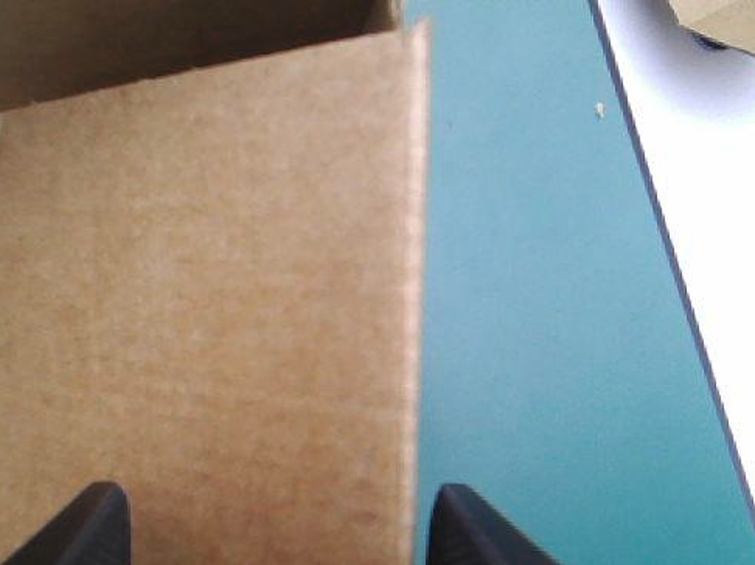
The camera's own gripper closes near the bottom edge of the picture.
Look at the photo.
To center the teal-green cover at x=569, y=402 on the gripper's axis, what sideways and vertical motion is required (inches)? right by 3.2; down by 0.8
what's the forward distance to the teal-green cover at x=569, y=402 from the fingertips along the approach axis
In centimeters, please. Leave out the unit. 9.3
